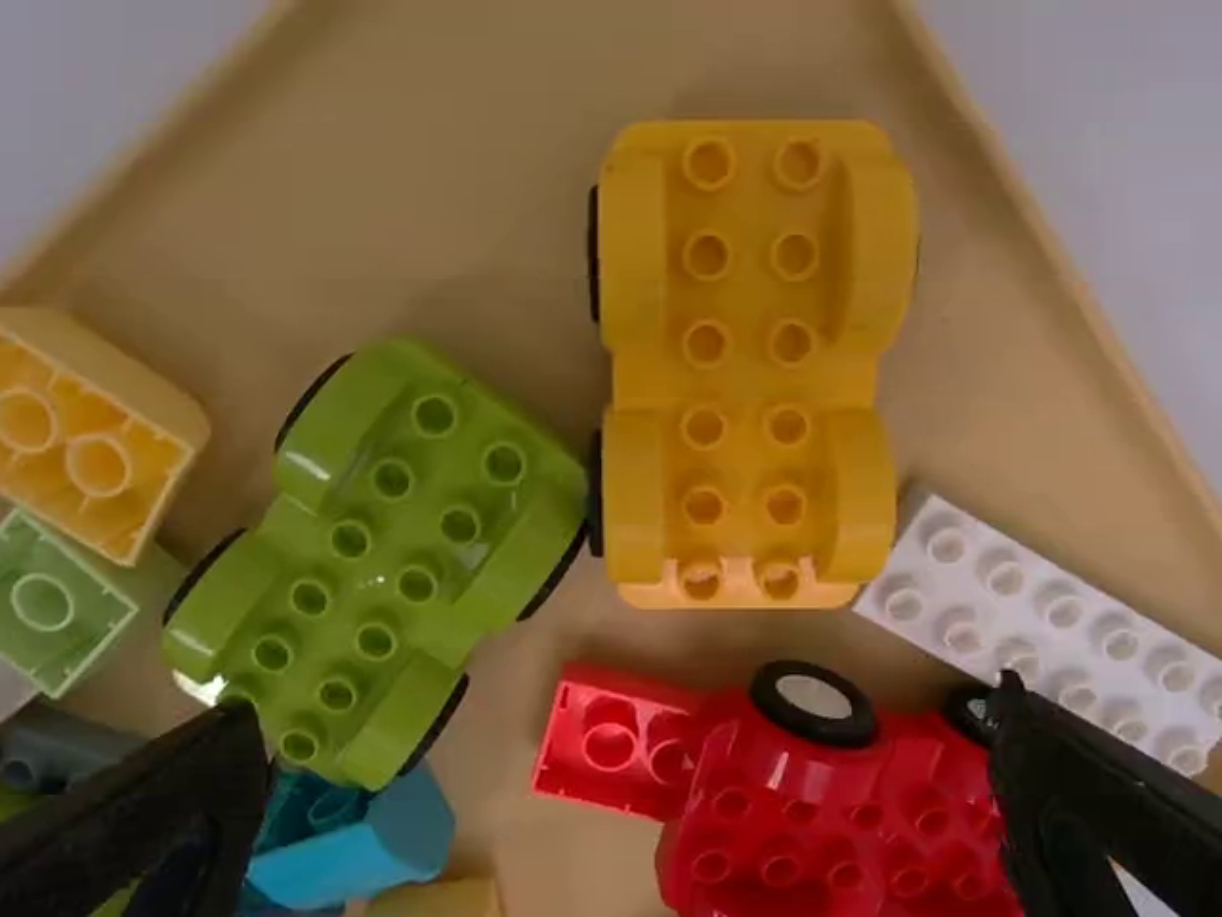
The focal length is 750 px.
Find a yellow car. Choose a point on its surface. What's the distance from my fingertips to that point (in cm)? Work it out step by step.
Where the fingertips would meet: pixel (631, 736), depth: about 9.5 cm
Yellow car: pixel (751, 363), depth: about 14.2 cm
Forward = object depth - fingertip depth = 14.2 - 9.5 = 4.7 cm
Right of the fingertips: about 2.3 cm
Down from the fingertips: about -5.4 cm
Straight-line distance = sqrt(forward^2 + right^2 + down^2) = sqrt(4.7^2 + 2.3^2 + (-5.4)^2) = 7.5 cm
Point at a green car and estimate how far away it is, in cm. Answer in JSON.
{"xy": [384, 556], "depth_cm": 15.3}
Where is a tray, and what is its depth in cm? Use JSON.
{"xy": [459, 153], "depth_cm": 15.4}
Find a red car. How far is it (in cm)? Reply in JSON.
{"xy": [821, 803], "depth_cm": 14.7}
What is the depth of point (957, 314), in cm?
16.0
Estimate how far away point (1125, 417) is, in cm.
16.2
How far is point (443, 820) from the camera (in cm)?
18.8
